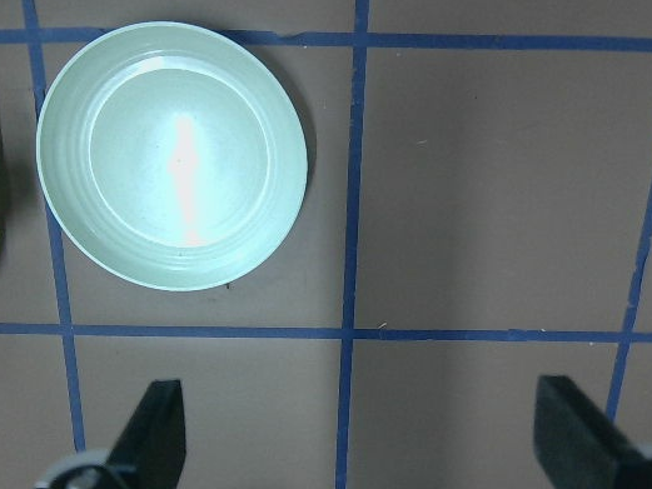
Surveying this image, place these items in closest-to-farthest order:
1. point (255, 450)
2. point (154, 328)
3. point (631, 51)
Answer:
1. point (631, 51)
2. point (154, 328)
3. point (255, 450)

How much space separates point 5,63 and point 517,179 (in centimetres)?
39.5

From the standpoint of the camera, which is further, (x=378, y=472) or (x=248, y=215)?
(x=378, y=472)

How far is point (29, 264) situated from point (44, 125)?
0.401 ft

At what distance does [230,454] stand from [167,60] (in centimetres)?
34.5

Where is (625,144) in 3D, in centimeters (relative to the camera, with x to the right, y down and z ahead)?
(23.0, -7.7, 45.3)

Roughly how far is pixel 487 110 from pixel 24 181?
1.183ft

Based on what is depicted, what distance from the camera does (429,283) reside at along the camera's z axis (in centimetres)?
48.5

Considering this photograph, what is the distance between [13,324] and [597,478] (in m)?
0.493

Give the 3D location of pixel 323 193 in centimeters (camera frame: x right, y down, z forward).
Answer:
(-0.2, -4.0, 46.0)

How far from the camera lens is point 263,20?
16.58 inches

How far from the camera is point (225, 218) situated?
45.7 centimetres

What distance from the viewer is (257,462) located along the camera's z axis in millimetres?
536

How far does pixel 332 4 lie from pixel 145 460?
376 millimetres

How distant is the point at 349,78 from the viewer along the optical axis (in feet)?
1.425

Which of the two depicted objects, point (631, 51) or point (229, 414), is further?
point (229, 414)

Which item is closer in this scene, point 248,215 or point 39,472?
point 248,215

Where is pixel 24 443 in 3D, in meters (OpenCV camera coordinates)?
(-0.274, 0.181, 0.526)

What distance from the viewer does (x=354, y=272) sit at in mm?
481

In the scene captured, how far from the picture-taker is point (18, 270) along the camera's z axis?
0.475 m

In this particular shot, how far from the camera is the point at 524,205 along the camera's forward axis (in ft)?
1.529

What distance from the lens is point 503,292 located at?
48.8 centimetres

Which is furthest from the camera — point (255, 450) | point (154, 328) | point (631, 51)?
point (255, 450)
